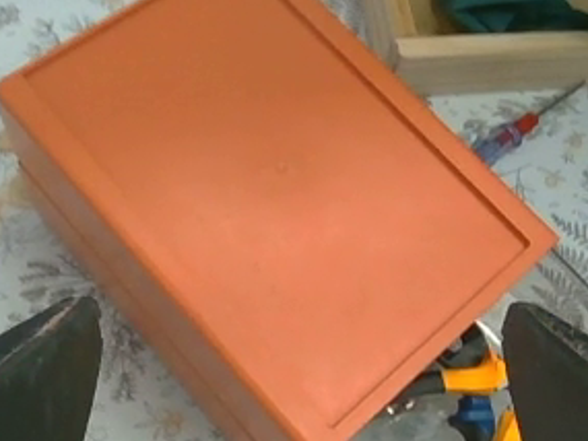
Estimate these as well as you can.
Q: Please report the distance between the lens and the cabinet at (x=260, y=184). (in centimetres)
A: It's roughly 38.2 centimetres from the lens.
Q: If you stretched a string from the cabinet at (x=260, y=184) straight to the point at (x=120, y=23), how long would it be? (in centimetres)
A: Straight line: 11.1 centimetres.
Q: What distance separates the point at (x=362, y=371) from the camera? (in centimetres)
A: That's 35.0 centimetres.
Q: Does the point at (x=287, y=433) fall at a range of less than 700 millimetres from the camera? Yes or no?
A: yes
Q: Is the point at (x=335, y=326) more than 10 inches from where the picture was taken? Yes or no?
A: yes
